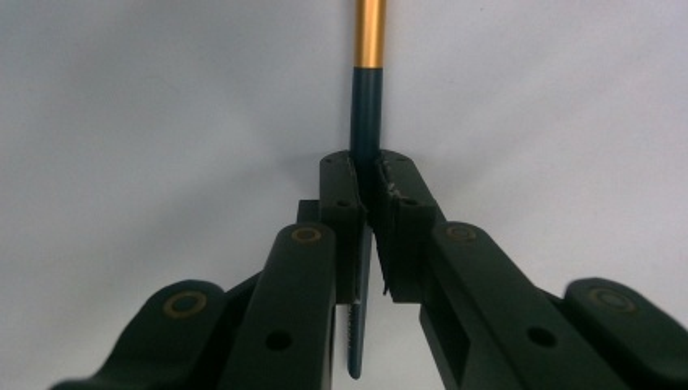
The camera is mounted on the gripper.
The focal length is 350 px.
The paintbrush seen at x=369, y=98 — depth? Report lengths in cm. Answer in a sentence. Along the camera's viewing axis, the paintbrush seen at x=369, y=98 is 9.1 cm out.
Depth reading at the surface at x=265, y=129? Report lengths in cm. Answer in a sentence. The picture puts the surface at x=265, y=129 at a depth of 9.6 cm.
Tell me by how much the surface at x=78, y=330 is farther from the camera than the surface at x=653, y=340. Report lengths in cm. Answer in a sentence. The depth offset of the surface at x=78, y=330 relative to the surface at x=653, y=340 is 6.9 cm.
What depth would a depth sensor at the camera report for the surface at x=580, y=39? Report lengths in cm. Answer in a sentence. The camera is separated from the surface at x=580, y=39 by 9.0 cm.
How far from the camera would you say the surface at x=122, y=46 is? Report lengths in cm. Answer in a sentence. From the lens, the surface at x=122, y=46 is about 8.6 cm away.
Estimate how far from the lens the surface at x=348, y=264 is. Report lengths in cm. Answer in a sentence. The camera depth at the surface at x=348, y=264 is 7.6 cm.
